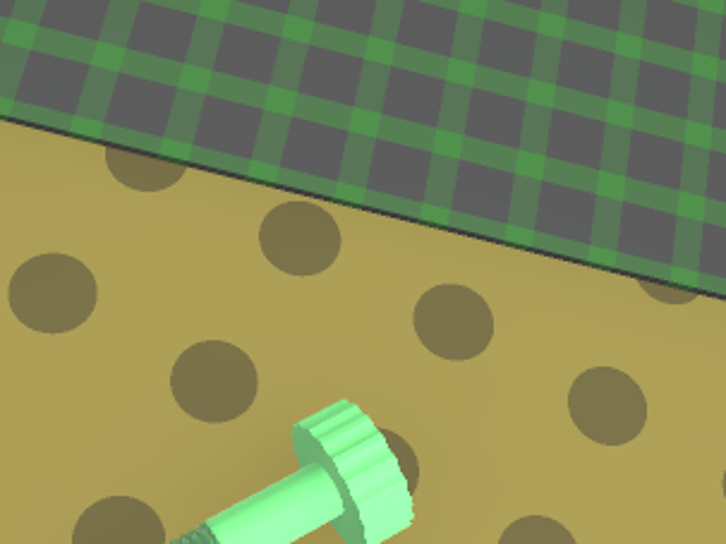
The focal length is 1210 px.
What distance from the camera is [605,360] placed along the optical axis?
0.184 m

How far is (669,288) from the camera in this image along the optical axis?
19.1 centimetres

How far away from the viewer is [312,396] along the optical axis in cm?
17.3

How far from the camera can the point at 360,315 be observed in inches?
7.07

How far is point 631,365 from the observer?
0.604 feet

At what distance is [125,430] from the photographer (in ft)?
0.546

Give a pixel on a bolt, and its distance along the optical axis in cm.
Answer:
[252,528], 15.1 cm

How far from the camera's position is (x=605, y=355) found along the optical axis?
0.604 feet
